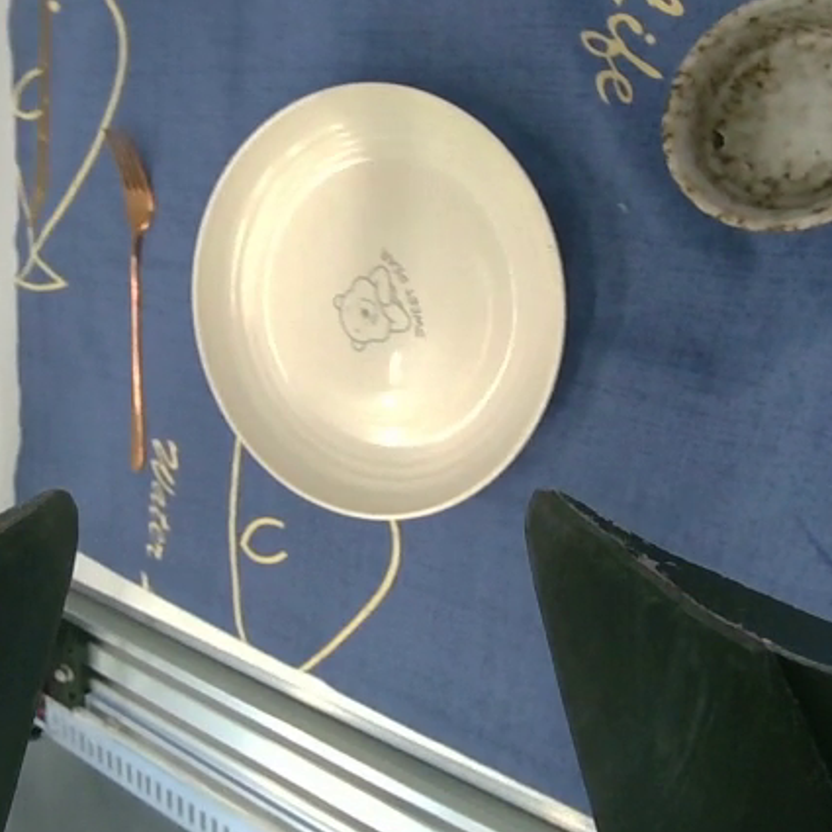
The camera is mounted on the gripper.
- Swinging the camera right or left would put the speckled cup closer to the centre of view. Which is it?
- right
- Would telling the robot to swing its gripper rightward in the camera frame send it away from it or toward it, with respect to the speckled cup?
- toward it
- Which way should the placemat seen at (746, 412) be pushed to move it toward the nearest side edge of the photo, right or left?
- right
